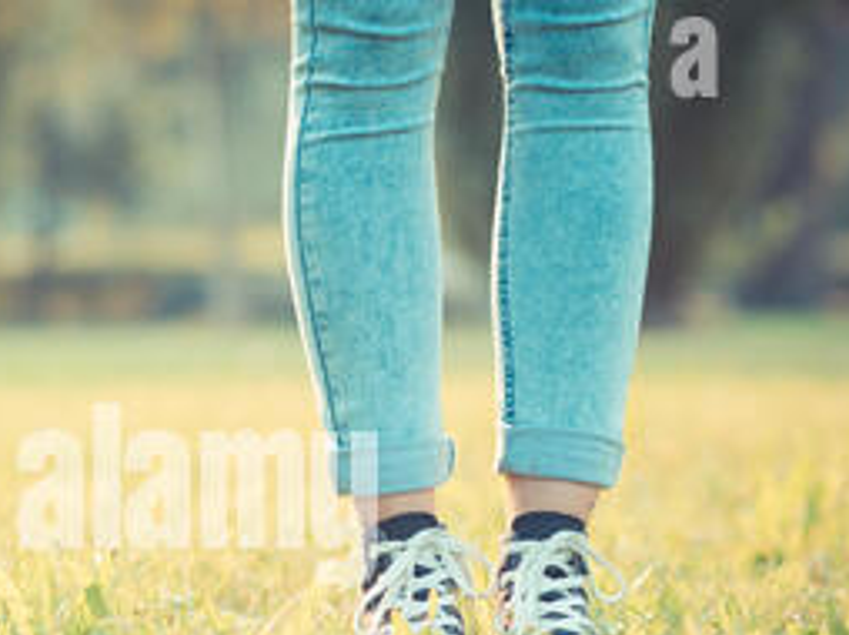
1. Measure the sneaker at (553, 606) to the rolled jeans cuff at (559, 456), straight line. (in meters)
0.15 m
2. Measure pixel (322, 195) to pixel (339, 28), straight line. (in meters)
0.16 m
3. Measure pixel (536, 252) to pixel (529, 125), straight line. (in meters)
0.12 m
